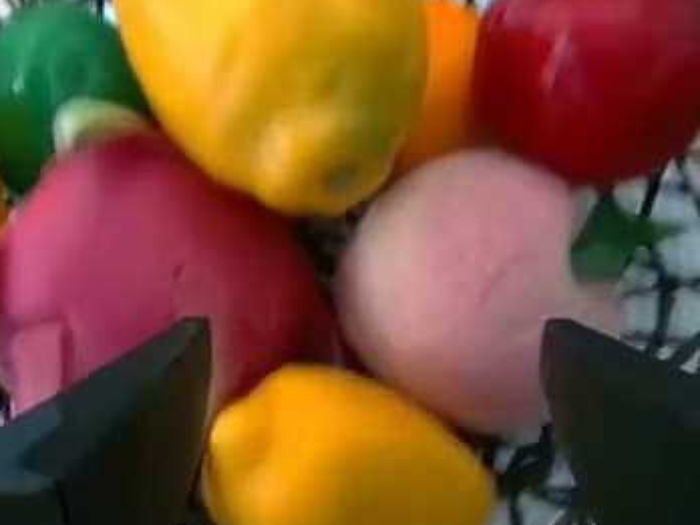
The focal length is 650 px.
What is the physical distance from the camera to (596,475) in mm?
93

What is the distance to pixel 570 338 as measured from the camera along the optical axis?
99mm

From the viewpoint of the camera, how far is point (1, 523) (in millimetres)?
49

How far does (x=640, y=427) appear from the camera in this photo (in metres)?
0.081

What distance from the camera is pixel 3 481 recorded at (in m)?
0.056

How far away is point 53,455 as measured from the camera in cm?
6.1

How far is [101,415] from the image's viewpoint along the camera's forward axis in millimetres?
70

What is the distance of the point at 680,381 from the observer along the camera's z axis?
0.083m
